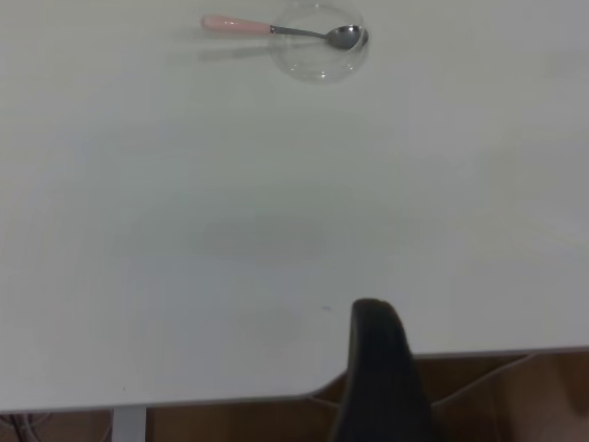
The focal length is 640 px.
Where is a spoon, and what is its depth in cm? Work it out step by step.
Pixel: (344, 37)
Edge pixels: (202, 26), (368, 39)
Apparent size = sqrt((368 - 202)^2 + (39 - 26)^2) = 167 px
True size ≈ 15.2 cm
Depth = focal length * true size / apparent size = 640 * 15.2 / 167 = 58.3 cm
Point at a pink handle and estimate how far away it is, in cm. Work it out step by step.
Pixel: (216, 23)
Edge pixels: (201, 21), (270, 29)
Apparent size = sqrt((270 - 201)^2 + (29 - 21)^2) = 69 px
True size ≈ 6.3 cm
Depth = focal length * true size / apparent size = 640 * 6.3 / 69 = 58.4 cm
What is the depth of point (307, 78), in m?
0.567
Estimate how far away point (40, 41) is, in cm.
58.9
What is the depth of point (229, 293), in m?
0.485
